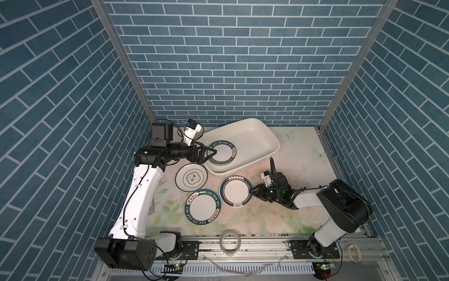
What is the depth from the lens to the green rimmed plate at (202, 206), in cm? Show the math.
True size ~ 18.0 cm
Edge pixels: (190, 194), (215, 219)
Apparent size = sqrt((215 - 190)**2 + (219 - 194)**2) = 35 px
Focal length ~ 170 px
Depth = focal length * true size / apparent size = 170 * 18.0 / 35 = 87.4 cm
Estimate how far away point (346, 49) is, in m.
0.86
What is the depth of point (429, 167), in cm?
58.2
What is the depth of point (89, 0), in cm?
68.6
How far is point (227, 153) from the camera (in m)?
1.06
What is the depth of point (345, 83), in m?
0.99
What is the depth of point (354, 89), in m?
0.95
